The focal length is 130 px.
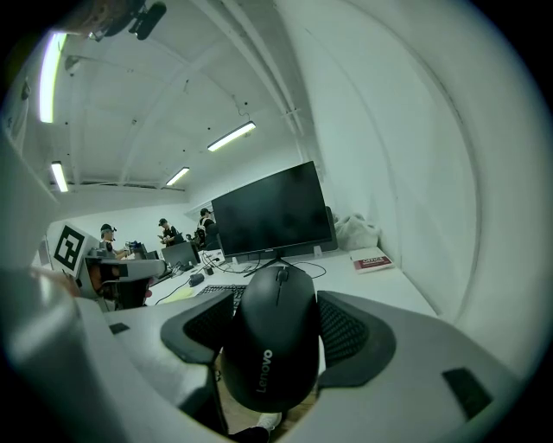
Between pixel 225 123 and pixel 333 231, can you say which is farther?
pixel 225 123

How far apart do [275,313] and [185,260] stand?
1.433 m

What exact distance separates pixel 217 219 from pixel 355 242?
2.485ft

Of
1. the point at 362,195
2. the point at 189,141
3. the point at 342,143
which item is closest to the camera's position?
the point at 362,195

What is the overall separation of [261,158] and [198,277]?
136.38 inches

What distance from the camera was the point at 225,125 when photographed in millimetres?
2556

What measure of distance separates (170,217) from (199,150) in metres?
2.791

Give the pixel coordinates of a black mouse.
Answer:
[275, 346]

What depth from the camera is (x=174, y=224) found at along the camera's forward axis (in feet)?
13.842

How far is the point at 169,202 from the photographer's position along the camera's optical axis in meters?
4.201

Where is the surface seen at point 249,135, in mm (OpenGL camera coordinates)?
(-678, 2127, -2790)

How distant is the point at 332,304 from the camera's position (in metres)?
0.079

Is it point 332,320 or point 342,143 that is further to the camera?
point 342,143

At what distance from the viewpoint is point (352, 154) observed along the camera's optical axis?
716 mm

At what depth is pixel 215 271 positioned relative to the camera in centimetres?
82.1

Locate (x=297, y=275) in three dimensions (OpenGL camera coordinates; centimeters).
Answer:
(1.8, -4.7, -11.1)

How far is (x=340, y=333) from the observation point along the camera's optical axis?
0.065 m

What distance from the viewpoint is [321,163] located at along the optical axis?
120.64 inches
